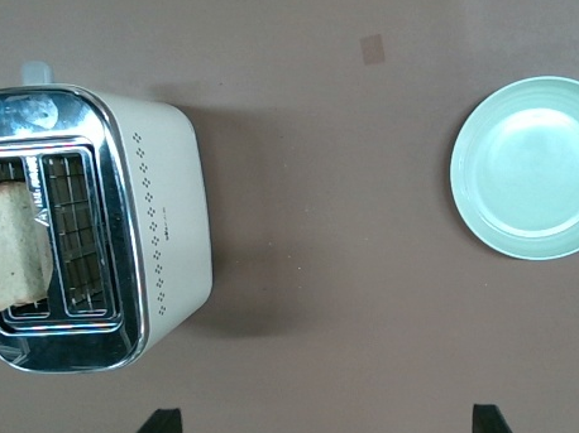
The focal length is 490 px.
In standard image coordinates, is the x value of the toaster less than half the image width?
yes

Is nudging the toaster to the right in the camera frame the way to close the gap between it and the gripper?
yes

